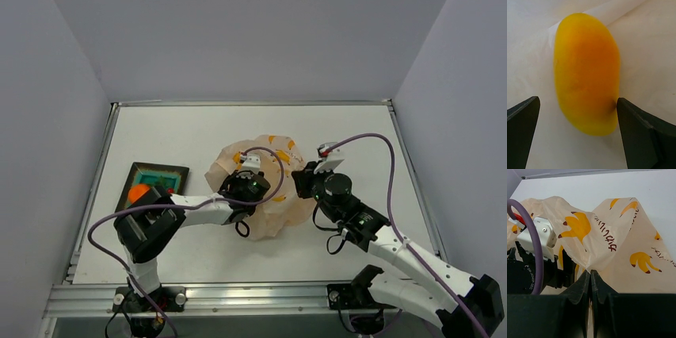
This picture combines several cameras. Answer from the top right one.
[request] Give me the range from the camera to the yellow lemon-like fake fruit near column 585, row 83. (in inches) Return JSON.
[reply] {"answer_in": 6.1}
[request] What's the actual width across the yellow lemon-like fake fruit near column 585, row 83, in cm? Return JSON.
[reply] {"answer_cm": 6.6}
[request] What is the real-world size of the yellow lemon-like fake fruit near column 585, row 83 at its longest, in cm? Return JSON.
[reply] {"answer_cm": 12.0}
